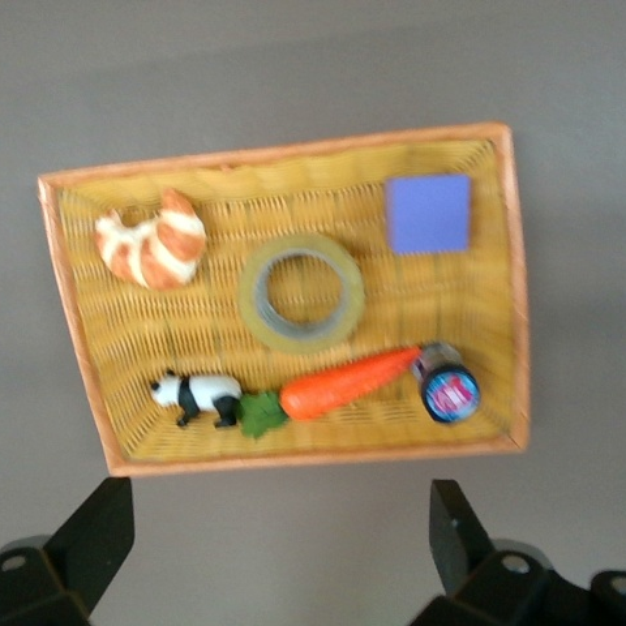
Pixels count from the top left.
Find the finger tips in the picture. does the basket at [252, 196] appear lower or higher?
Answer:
higher
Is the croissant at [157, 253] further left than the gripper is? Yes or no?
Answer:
yes
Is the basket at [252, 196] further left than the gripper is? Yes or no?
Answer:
yes
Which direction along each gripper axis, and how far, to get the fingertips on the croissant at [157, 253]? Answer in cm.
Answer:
left 12.8 centimetres, up 9.4 centimetres, forward 28.9 centimetres
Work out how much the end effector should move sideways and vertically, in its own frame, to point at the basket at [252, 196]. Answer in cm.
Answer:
left 4.7 centimetres, up 14.9 centimetres
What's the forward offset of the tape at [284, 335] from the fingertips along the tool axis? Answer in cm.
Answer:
29.9 centimetres
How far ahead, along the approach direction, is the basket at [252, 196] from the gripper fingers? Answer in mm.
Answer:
323 millimetres
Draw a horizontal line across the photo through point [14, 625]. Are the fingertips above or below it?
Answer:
above
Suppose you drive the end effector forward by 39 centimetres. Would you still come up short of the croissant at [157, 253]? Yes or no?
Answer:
no
